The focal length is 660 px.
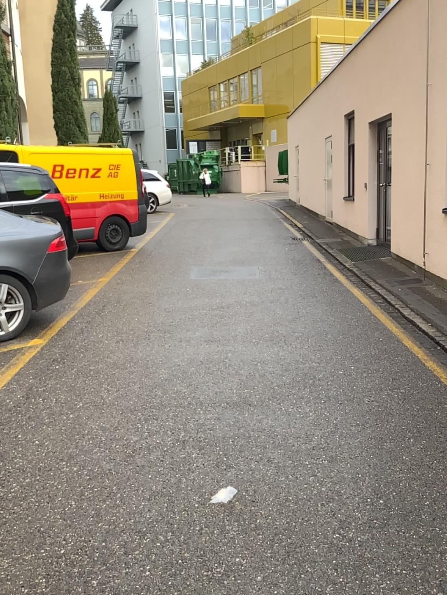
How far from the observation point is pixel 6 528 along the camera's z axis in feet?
9.54

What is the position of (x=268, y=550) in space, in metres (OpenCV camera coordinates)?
(0.19, 1.04, 2.70)

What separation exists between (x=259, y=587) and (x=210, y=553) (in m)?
0.29

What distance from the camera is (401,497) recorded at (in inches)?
122

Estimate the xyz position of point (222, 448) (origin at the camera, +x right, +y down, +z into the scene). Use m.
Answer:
(0.00, 0.83, 3.65)

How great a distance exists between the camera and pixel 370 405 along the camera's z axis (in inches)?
168

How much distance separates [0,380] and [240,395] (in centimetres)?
173

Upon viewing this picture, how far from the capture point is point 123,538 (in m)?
2.81

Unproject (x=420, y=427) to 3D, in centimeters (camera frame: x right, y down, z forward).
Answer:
(117, 77, 392)

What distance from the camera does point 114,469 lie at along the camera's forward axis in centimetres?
342

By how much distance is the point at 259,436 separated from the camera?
12.5 ft

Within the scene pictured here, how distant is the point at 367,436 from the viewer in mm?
3800

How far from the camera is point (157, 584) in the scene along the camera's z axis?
250 centimetres

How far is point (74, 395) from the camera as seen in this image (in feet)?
14.6
